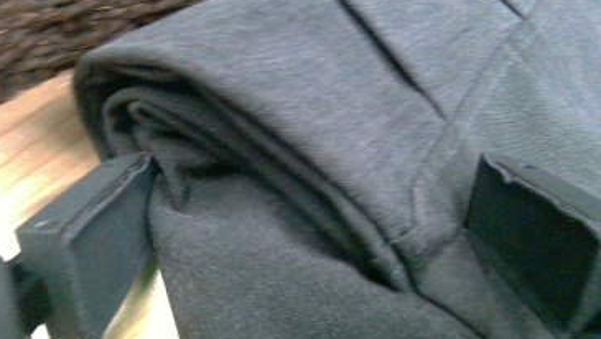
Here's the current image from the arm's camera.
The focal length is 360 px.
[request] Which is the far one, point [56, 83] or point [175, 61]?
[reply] Point [56, 83]
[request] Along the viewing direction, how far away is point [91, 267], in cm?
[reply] Around 6.4 cm
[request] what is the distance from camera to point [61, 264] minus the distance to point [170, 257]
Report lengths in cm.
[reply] Around -2.0 cm
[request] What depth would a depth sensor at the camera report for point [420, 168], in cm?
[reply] Around 9.1 cm
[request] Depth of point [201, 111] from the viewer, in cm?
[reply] Around 7.8 cm
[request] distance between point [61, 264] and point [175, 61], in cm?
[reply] Around 4.3 cm
